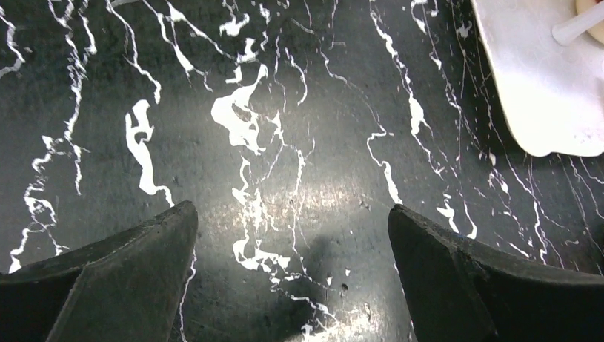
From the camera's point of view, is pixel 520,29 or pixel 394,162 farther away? Pixel 520,29
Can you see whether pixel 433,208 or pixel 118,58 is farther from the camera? Pixel 433,208
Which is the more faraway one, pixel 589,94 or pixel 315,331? Pixel 589,94
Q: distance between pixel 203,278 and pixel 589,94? 35.4 cm
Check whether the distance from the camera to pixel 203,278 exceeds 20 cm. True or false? False
